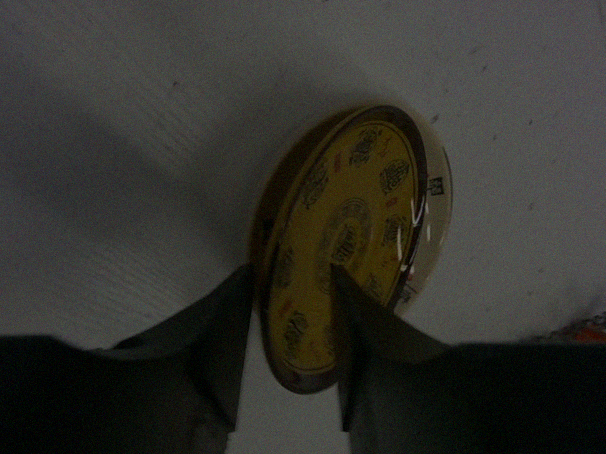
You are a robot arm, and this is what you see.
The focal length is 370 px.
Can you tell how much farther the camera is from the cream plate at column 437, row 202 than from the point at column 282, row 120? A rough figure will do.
Approximately 5 cm

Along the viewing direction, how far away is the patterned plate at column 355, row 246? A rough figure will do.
Approximately 22 cm

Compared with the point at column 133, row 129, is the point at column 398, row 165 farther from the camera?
Yes

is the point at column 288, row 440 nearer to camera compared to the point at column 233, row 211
No

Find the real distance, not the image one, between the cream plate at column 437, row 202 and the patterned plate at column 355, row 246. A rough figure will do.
Approximately 7 cm

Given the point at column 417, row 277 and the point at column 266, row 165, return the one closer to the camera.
The point at column 266, row 165

